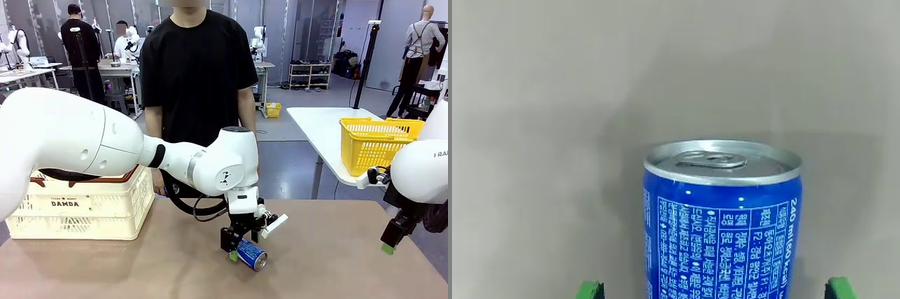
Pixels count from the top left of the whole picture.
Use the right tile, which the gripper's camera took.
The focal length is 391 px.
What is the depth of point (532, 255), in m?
0.17
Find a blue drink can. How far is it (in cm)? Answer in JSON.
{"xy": [721, 236], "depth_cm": 10.7}
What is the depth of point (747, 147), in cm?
14.4
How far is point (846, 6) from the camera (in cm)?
12.6
